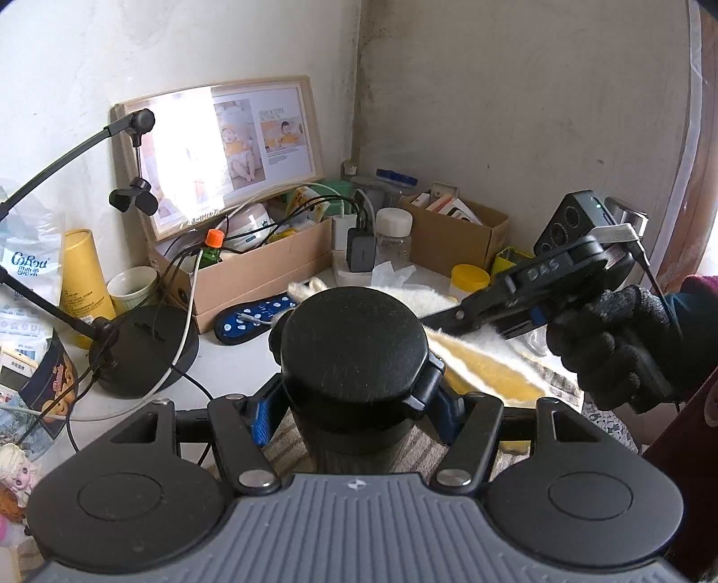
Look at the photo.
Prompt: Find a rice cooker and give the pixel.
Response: This image doesn't seem to have a rice cooker in it.

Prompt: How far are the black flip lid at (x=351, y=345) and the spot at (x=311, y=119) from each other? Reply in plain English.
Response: Just about 62.9 centimeters.

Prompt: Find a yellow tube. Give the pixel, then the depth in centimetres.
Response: (x=85, y=277), 34.2 centimeters

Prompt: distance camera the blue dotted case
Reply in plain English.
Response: Looks like 46.8 centimeters.

